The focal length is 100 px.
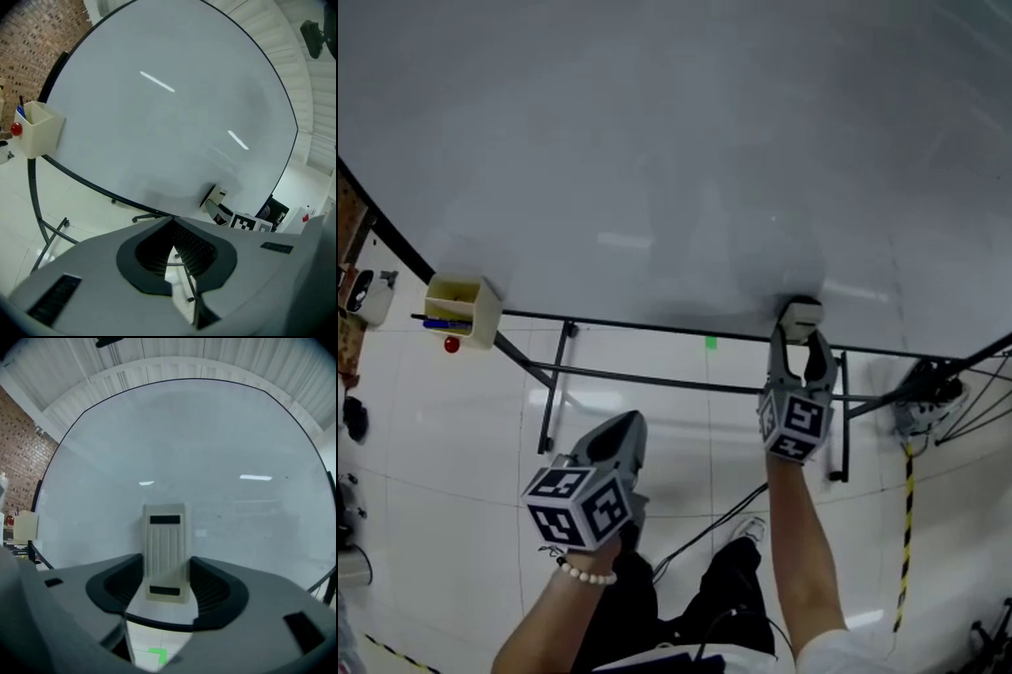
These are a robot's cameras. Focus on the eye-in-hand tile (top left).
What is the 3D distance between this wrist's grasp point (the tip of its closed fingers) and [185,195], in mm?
222

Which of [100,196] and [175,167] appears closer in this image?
[175,167]

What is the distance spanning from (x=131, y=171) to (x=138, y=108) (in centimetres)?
16.6

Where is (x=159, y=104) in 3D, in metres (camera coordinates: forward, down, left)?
(0.217, -0.155, 0.021)

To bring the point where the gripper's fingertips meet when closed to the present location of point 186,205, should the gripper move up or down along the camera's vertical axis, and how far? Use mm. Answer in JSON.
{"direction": "down", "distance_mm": 88}

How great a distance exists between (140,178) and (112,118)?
17.4 centimetres

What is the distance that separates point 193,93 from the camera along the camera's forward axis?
216 millimetres

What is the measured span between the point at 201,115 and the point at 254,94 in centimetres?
26.3

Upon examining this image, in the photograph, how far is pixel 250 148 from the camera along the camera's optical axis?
12.24 inches

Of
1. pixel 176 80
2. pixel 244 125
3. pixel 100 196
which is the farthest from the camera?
pixel 100 196

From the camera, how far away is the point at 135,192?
0.954 feet

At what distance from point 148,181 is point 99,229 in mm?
1090

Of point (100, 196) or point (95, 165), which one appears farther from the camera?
point (100, 196)

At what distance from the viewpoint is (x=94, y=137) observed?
0.717 feet

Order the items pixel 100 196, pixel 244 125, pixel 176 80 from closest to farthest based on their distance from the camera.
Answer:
pixel 176 80 < pixel 244 125 < pixel 100 196

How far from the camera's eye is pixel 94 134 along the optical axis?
216mm

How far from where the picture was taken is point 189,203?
1.119 feet

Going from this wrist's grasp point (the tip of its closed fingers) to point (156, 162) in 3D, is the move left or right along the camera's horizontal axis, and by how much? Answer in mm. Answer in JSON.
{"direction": "left", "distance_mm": 46}

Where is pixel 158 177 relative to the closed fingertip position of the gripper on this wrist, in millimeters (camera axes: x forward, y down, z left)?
(173, -21, 42)

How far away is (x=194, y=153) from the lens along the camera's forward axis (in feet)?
0.905

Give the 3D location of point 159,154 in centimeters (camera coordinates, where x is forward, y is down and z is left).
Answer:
(26.2, -3.8, 2.2)

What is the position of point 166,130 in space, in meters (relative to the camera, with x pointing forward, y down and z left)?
(0.242, -0.096, 0.003)

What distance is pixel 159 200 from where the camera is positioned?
31.4 centimetres

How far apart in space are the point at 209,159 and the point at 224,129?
0.107 metres

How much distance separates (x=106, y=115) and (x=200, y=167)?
11.67 inches

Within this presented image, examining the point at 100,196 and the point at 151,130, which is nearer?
the point at 151,130

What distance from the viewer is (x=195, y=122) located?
245 millimetres
